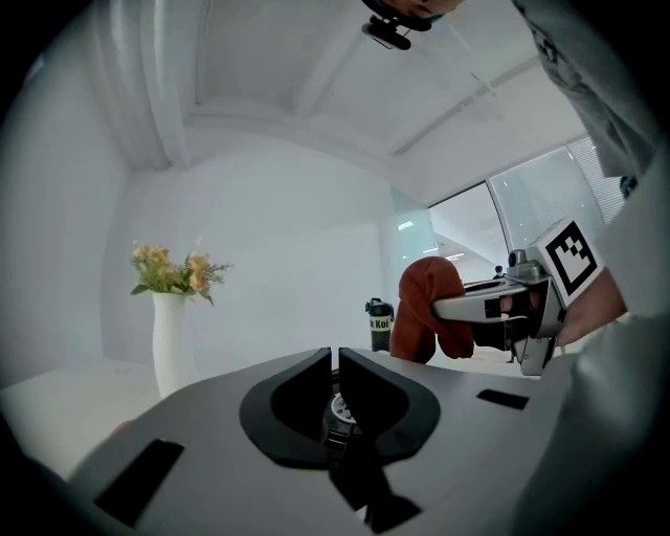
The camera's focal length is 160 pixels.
Query: Need depth of the spot at pixel (454, 230) from the camera.
Result: ~2.35 metres.
Query: How far into the scene is the spot at pixel (350, 288), counting from the camera?
Result: ~1.19 metres.
Query: By how much does the camera's distance to the spot at pixel (471, 182) exceed its distance to the spot at pixel (403, 321)?
Result: ~1.12 metres.
Query: Could you estimate how far the spot at pixel (382, 251) is from the camera?
Result: ~1.40 metres.
